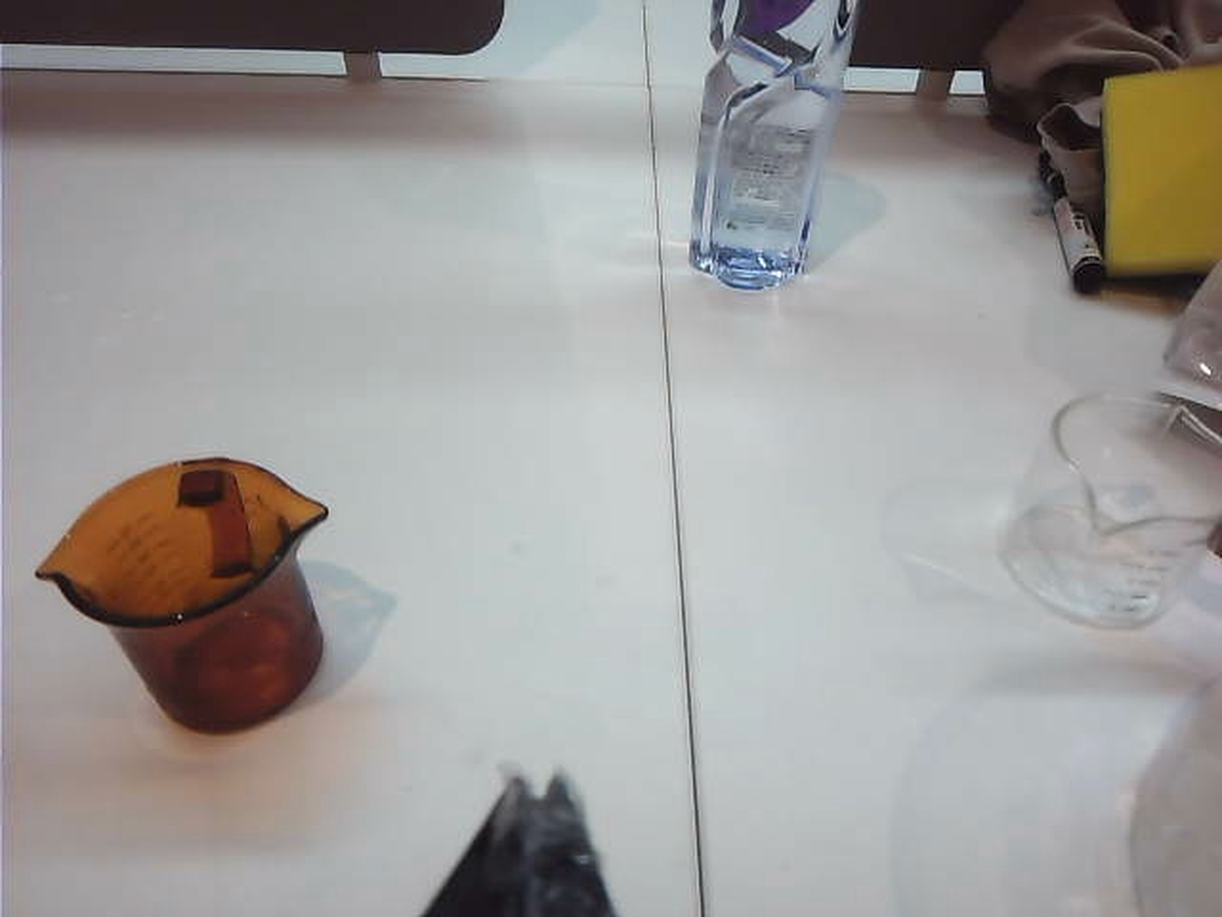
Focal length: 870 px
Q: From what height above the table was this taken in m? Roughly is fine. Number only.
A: 0.24
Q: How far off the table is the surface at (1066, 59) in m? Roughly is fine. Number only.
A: 0.06
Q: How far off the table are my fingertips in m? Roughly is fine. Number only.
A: 0.15
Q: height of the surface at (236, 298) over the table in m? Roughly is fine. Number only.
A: 0.00
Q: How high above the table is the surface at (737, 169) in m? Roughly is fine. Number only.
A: 0.06
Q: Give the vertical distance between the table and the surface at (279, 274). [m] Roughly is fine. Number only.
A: 0.00
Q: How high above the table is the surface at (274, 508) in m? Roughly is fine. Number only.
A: 0.05
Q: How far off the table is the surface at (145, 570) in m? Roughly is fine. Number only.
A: 0.04
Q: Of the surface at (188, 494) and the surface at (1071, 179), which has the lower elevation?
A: surface at (1071, 179)
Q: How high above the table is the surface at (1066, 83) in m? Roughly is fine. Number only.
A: 0.05
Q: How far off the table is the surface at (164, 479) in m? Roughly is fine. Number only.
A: 0.06
